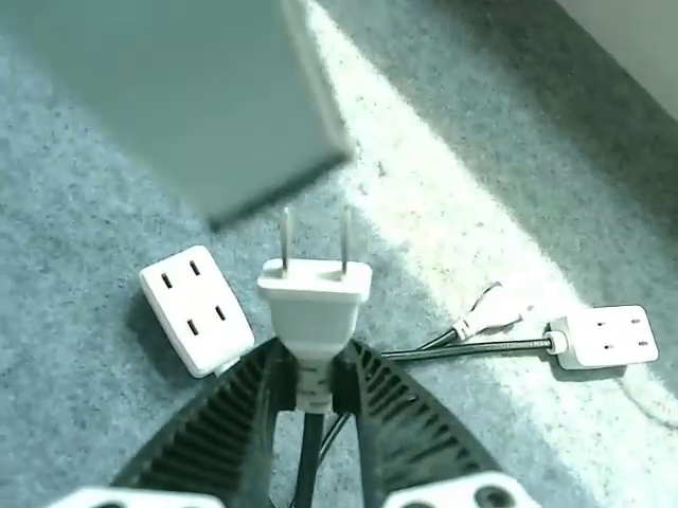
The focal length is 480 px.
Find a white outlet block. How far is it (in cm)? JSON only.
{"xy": [196, 309], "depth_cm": 19.0}
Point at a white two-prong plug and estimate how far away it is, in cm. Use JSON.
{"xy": [314, 296], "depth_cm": 9.5}
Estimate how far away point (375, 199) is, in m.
0.255
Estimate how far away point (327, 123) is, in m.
0.262
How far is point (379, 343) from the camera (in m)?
0.228
